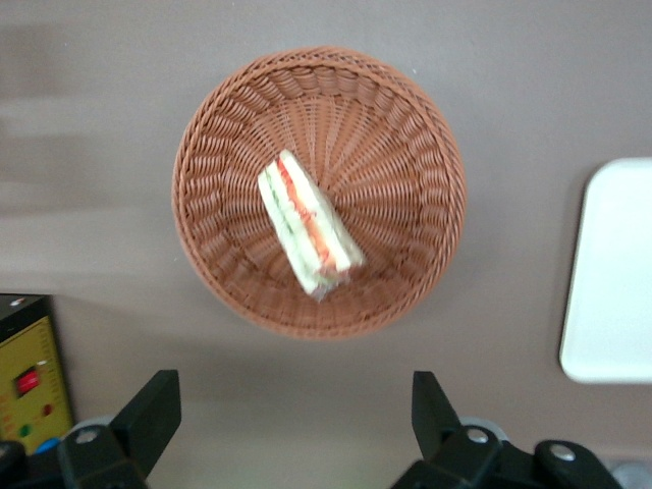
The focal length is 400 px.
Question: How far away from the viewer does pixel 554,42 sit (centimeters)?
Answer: About 38.9 cm.

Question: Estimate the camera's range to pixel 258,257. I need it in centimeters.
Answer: About 46.0 cm.

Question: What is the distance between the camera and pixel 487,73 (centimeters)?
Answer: About 40.1 cm.

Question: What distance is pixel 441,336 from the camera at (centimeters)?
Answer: About 49.0 cm.

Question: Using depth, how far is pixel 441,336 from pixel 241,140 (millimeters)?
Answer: About 331 mm.

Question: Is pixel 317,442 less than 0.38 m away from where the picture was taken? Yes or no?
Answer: No.

